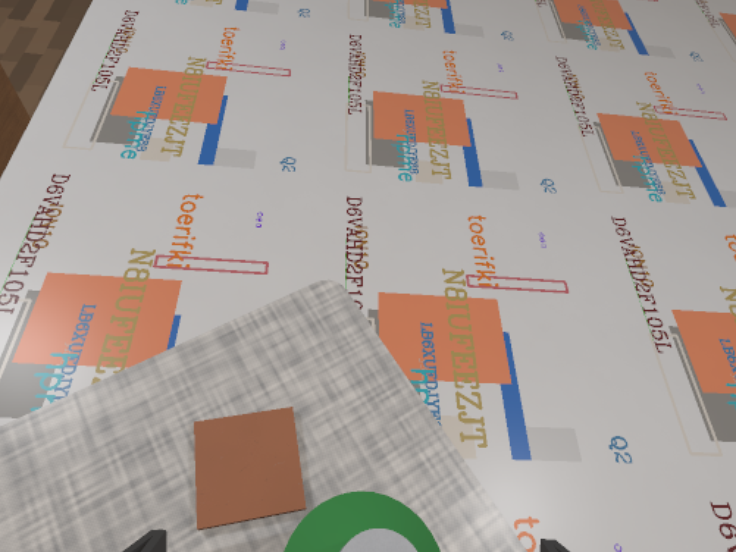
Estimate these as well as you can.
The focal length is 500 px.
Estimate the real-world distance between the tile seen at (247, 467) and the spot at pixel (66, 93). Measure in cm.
38.9 centimeters
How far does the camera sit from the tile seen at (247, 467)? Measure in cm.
29.5 centimeters
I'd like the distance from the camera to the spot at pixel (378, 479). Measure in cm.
30.7 centimeters
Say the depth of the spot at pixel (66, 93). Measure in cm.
45.8 centimeters
